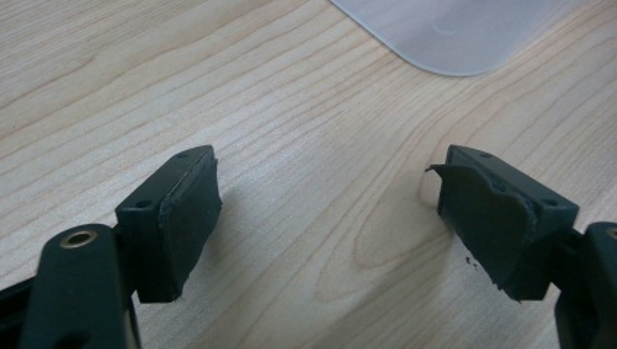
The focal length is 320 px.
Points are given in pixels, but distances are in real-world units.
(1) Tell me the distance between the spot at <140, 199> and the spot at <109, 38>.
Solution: Approximately 10.8cm.
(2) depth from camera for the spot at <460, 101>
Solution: Approximately 12.4cm.
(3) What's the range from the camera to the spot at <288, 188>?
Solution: Approximately 10.8cm.
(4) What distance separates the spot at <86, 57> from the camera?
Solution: Approximately 13.0cm.
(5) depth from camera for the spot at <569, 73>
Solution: Approximately 13.1cm.
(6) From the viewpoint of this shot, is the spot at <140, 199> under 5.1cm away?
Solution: No.
